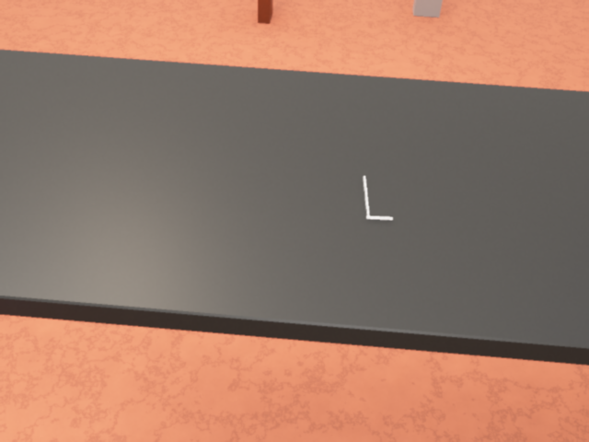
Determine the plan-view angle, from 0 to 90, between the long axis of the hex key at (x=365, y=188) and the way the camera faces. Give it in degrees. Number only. 0
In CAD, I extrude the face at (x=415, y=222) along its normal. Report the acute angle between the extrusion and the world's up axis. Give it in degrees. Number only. 0
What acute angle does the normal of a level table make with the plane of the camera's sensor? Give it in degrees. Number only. 41
